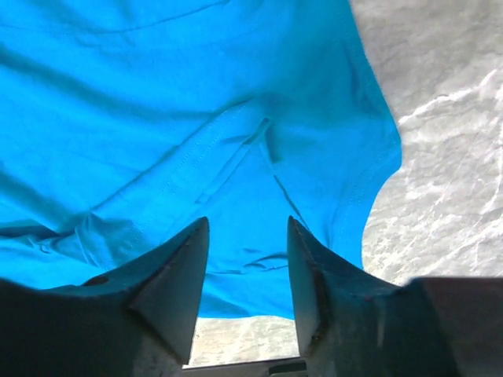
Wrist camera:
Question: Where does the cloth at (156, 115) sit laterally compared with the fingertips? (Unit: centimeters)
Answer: left by 5.8 centimeters

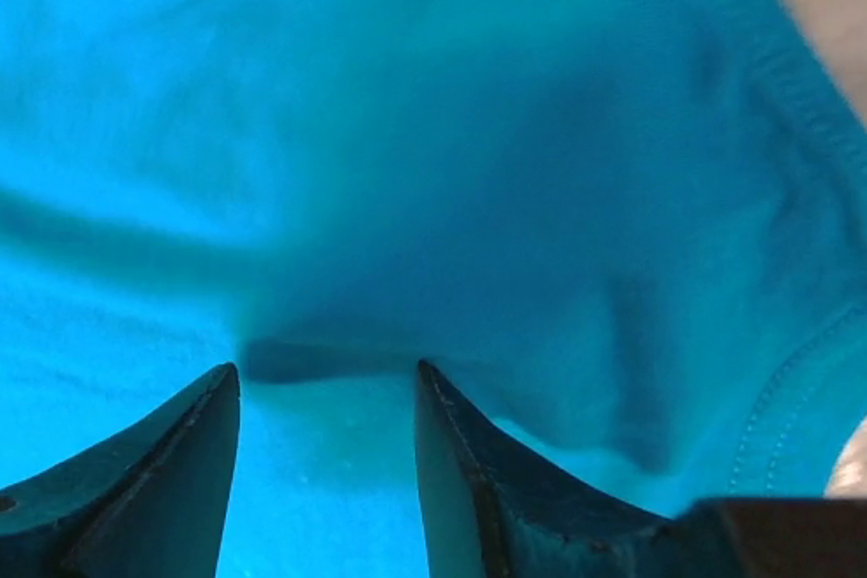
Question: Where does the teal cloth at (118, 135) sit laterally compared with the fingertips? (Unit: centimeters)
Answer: left by 3.8 centimeters

